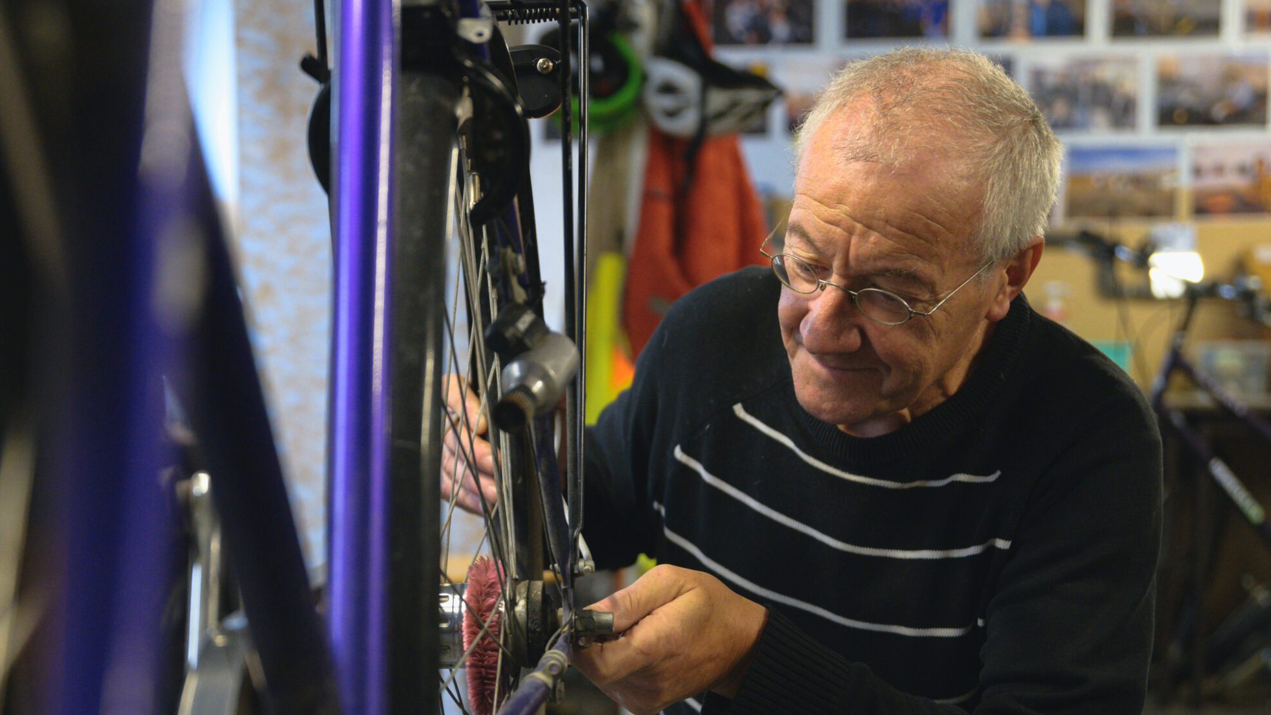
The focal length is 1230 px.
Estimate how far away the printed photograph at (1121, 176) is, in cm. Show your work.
Edge pixels: (1066, 181), (1176, 181)
Actual size ~ 30.6 cm
Size in the image = 1176 - 1066 = 110 px
Depth = focal length * actual size / size in the image = 1230 * 30.6 / 110 = 342.2 cm
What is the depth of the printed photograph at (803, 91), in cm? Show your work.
Edge pixels: (835, 58), (787, 134)
Actual size ~ 25.3 cm
Size in the image = sqrt((835 - 787)**2 + (134 - 58)**2) = 90 px
Depth = focal length * actual size / size in the image = 1230 * 25.3 / 90 = 345.8 cm
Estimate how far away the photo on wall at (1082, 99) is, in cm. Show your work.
Edge pixels: (1028, 88), (1137, 88)
Actual size ~ 30.2 cm
Size in the image = 1137 - 1028 = 109 px
Depth = focal length * actual size / size in the image = 1230 * 30.2 / 109 = 340.8 cm
